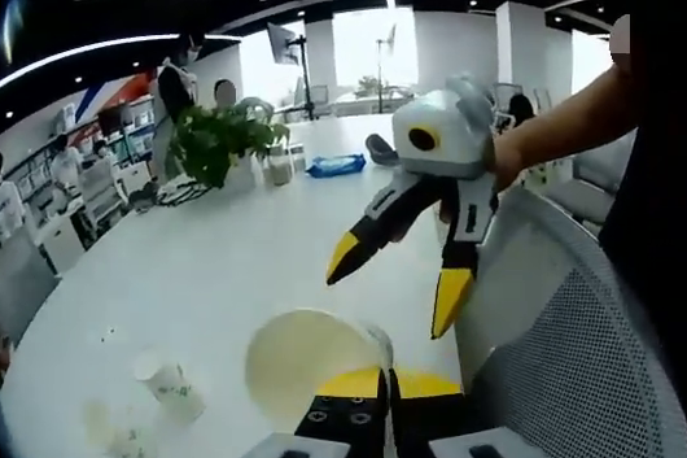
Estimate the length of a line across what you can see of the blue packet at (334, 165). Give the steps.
Real size ≈ 17.6 cm
Edge pixels: (307, 168), (364, 163)
Apparent size = √((364 − 307)² + (168 − 163)²) = 57 px
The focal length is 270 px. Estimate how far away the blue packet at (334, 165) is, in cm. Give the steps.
Distance = focal length × real size ÷ apparent size = 270 × 17.6 ÷ 57 = 83.4 cm
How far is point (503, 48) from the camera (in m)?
3.686
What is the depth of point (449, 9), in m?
3.932
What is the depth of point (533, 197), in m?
0.284
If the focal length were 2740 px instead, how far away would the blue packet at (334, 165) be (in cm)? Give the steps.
Distance = focal length × real size ÷ apparent size = 2740 × 17.6 ÷ 57 = 846.0 cm
